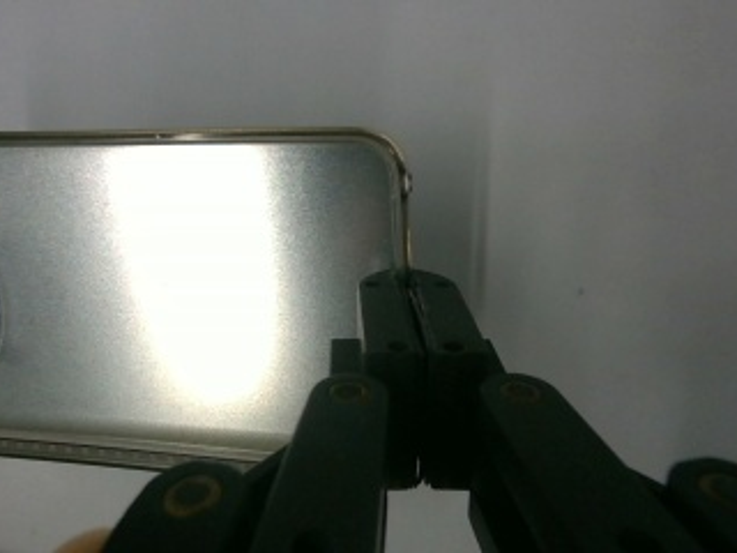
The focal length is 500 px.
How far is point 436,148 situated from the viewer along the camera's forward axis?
5.06 inches

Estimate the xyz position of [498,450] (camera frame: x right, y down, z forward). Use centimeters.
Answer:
(1.6, 2.2, 6.3)

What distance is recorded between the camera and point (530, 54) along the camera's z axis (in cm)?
11.9

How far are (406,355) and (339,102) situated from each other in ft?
0.27

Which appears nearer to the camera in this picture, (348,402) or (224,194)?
(348,402)

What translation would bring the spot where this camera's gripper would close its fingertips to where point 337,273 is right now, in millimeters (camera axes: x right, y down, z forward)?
(-15, -8, 7)

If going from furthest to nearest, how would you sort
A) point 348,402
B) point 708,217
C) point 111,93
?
point 111,93 > point 708,217 > point 348,402

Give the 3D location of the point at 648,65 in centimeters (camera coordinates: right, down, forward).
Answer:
(6.2, -4.7, 11.1)

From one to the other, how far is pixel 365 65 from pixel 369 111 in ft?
0.04

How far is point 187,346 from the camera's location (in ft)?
0.47

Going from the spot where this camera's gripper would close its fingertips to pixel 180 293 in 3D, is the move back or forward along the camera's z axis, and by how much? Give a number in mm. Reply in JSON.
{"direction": "forward", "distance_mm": 25}

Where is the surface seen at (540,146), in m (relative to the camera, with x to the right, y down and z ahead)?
(0.041, -0.031, 0.120)

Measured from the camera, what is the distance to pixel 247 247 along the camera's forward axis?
0.13 meters

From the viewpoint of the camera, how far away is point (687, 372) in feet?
0.38

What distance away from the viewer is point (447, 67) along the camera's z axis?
4.93 inches

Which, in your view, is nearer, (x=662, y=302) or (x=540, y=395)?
(x=540, y=395)

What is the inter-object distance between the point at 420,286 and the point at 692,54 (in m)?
0.08

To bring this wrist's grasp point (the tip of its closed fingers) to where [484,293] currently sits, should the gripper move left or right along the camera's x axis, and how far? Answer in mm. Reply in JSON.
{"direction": "right", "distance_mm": 22}

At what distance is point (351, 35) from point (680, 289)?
103 mm

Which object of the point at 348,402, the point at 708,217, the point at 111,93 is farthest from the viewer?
the point at 111,93

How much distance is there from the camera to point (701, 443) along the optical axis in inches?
4.60

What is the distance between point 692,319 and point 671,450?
0.03 m

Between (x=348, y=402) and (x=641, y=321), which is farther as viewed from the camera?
(x=641, y=321)

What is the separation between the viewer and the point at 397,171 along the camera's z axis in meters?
0.12

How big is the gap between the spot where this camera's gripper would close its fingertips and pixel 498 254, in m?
0.03

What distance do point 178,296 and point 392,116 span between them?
0.251ft

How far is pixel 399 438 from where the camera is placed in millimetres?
79
